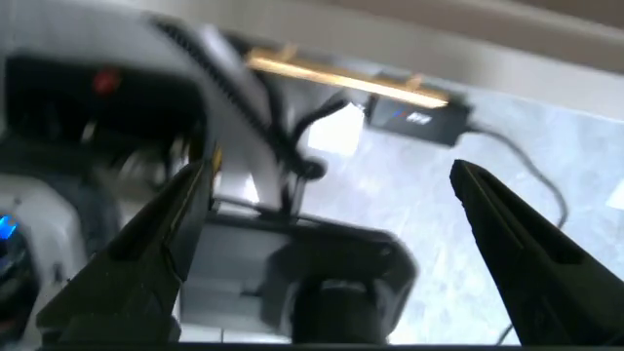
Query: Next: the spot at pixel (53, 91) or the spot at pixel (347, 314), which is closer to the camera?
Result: The spot at pixel (347, 314).
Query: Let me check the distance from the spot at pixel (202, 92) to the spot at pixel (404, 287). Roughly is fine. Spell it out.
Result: Fourteen inches.
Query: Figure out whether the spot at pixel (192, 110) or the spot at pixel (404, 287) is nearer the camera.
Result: The spot at pixel (404, 287).
